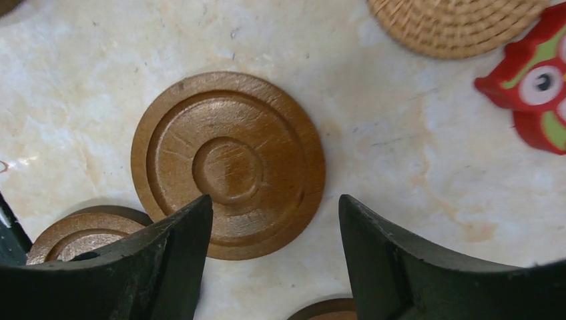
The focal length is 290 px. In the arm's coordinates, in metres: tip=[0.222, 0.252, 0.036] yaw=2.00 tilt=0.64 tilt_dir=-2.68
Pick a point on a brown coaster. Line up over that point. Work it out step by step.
Brown coaster: pixel (227, 145)
Where the gripper would land: (276, 191)
Gap right in the image ≈ -0.027 m
Gap up in the image ≈ 0.027 m
Image right, in the arm's axes = (cos(yaw), sin(yaw)) = (cos(2.00), sin(2.00)) = (-0.416, 0.909)
Image up, in the arm's axes = (-sin(yaw), cos(yaw)) = (-0.909, -0.416)
Move = gap right * image right + gap up * image up = -0.027 * (-0.416, 0.909) + 0.027 * (-0.909, -0.416) = (-0.013, -0.036) m
New position = tip + move = (0.222, 0.252) + (-0.013, -0.036) = (0.209, 0.216) m
Length of the move = sqrt((-0.013)^2 + (-0.036)^2) = 0.038 m
Already lined up (within 0.02 m)? 0.038 >= 0.02, so no
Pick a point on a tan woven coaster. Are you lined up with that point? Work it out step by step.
Tan woven coaster: pixel (450, 29)
Where the gripper would land: (276, 191)
Gap right in the image ≈ 0.087 m
Gap up in the image ≈ 0.087 m
Image right, in the arm's axes = (cos(yaw), sin(yaw)) = (cos(2.00), sin(2.00)) = (-0.416, 0.909)
Image up, in the arm's axes = (-sin(yaw), cos(yaw)) = (-0.909, -0.416)
Move = gap right * image right + gap up * image up = 0.087 * (-0.416, 0.909) + 0.087 * (-0.909, -0.416) = (-0.115, 0.043) m
New position = tip + move = (0.222, 0.252) + (-0.115, 0.043) = (0.107, 0.295) m
Length of the move = sqrt((-0.115)^2 + 0.043^2) = 0.123 m
Lined up (within 0.02 m)? 0.123 >= 0.02, so no
